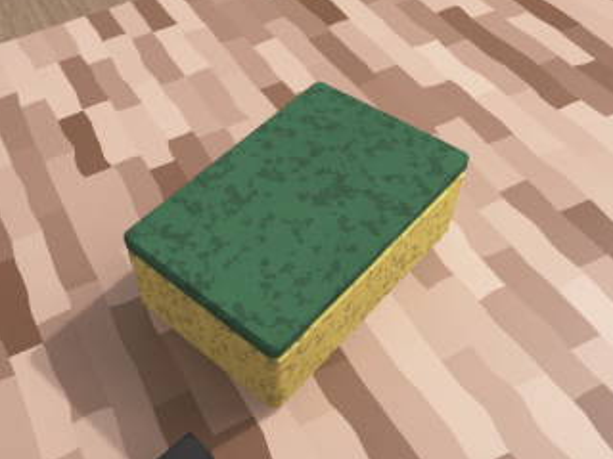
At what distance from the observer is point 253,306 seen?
17.2cm

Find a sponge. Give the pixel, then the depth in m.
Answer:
[295, 236], 0.187 m

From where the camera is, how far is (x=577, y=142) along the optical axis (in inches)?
10.48

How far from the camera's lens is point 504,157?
0.855ft

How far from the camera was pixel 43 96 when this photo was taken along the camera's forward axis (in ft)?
0.92

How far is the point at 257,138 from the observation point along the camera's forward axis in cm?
21.3

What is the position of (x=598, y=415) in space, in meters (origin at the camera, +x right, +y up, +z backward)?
(0.079, -0.052, -0.195)

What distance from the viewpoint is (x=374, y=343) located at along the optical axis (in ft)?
0.68

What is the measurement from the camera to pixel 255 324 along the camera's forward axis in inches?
6.63

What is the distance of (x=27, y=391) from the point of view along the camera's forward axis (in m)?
0.19
